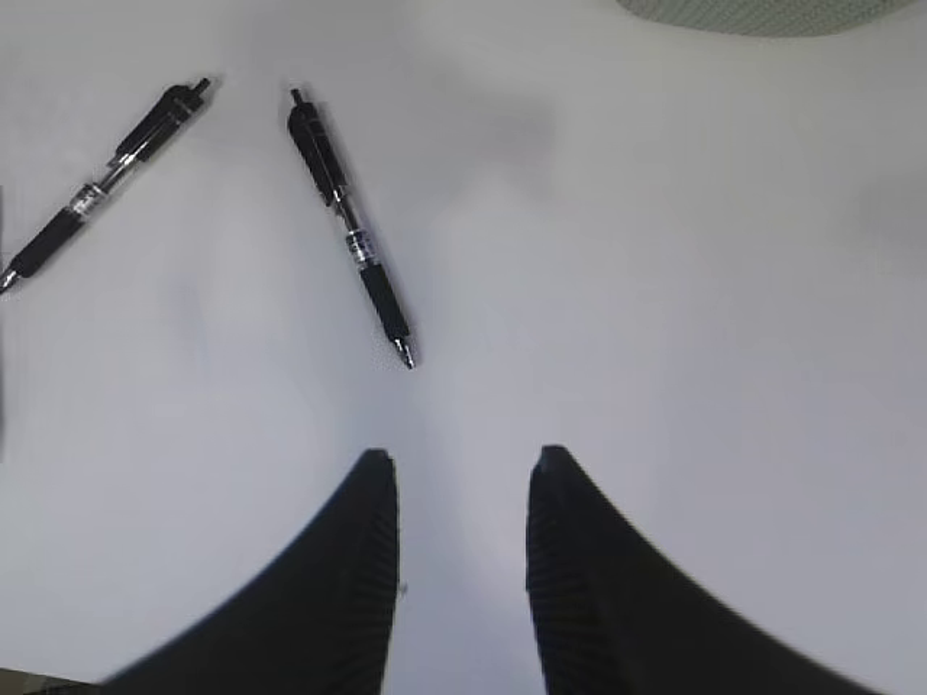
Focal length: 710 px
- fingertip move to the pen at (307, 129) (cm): left 6.8, up 1.5 and forward 25.3
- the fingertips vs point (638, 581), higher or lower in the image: higher
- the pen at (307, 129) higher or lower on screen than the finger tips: higher
